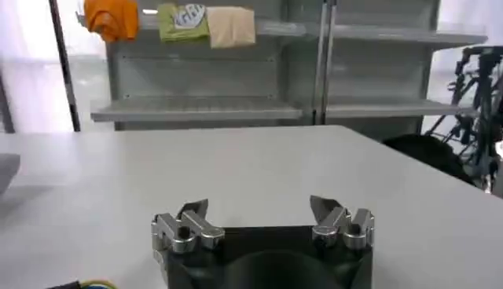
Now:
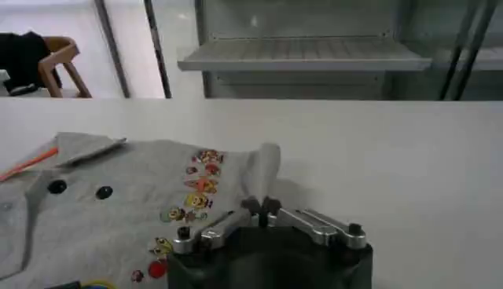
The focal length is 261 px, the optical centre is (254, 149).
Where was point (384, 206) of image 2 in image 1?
[257, 168]
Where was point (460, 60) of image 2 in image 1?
[317, 111]
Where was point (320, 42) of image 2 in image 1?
[222, 100]
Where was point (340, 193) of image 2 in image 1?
[232, 166]
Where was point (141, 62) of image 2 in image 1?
[42, 119]
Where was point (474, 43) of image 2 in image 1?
[323, 101]
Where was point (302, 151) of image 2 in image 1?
[208, 152]
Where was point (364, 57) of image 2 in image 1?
[256, 110]
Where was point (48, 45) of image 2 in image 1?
out of view
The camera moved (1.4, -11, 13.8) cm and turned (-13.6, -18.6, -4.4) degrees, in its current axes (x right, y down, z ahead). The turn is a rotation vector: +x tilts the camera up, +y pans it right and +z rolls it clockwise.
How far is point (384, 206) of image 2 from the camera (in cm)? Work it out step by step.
Same point in image 1: (257, 168)
Lens distortion: small
With the camera's turn undone = (257, 168) rotated by (13.6, 18.6, 4.4) degrees = (347, 108)
Disparity in y = 108 - 206 = -98 px
Pixels from centre = 108 - 149 = -41 px
Depth = (focal length * move down - pixels from centre * move ahead) / disparity = (261 * (-11) - (-41) * 13.8) / (-98) = (-2871 - (-565.8)) / (-98) = -2305.2 / (-98) = 23.5 cm
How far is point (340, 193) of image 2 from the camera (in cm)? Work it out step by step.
Same point in image 1: (232, 166)
Lens distortion: small
With the camera's turn undone = (232, 166) rotated by (13.6, 18.6, 4.4) degrees = (320, 104)
Disparity in y = 104 - 193 = -89 px
Pixels from centre = 104 - 149 = -45 px
Depth = (focal length * move down - pixels from centre * move ahead) / disparity = (261 * (-11) - (-45) * 13.8) / (-89) = (-2871 - (-621)) / (-89) = -2250 / (-89) = 25.3 cm
